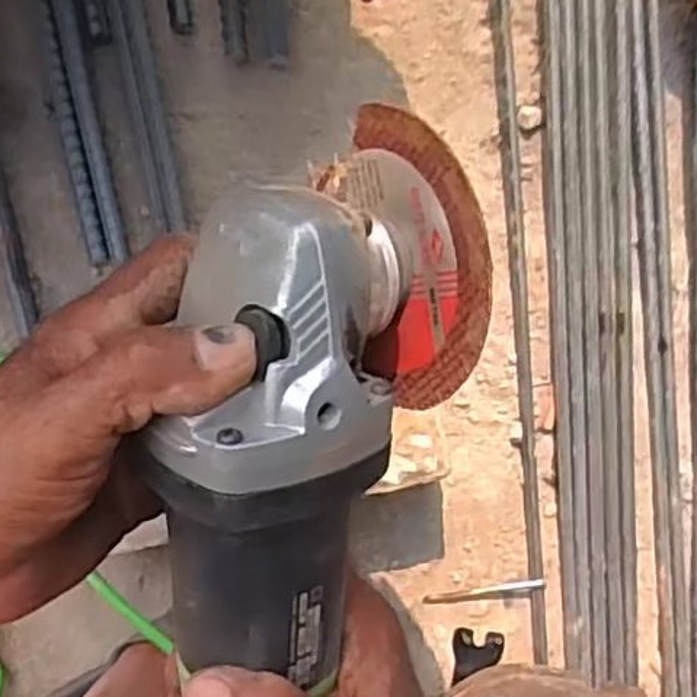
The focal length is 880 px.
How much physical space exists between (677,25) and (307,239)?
42.4 centimetres

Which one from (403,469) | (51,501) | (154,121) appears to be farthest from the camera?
(154,121)

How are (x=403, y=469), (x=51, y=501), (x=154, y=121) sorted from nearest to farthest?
(x=51, y=501)
(x=403, y=469)
(x=154, y=121)

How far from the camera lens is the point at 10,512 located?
232 millimetres

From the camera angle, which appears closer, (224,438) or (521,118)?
(224,438)

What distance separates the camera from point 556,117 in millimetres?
551

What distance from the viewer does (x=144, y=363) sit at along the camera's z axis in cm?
23.3

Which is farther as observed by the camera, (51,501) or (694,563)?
(694,563)

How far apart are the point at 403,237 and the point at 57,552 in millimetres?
148

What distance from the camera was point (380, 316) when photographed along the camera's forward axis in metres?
0.271

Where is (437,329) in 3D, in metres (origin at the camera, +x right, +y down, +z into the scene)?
(0.027, -0.004, 0.278)

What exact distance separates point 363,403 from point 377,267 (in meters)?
0.040

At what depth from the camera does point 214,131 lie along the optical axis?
557 mm

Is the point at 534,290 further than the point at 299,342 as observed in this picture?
Yes

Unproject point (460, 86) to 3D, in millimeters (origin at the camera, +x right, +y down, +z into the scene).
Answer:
(67, -153, 575)

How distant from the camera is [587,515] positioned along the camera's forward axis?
1.776ft

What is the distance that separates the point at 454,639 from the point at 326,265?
364 millimetres

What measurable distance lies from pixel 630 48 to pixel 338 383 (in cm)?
39.1

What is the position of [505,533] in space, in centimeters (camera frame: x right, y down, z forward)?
(10.0, 11.8, 54.9)

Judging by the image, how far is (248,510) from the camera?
0.245m

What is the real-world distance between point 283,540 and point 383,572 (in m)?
0.289

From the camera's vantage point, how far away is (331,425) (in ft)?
0.819

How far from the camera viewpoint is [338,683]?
0.310 m
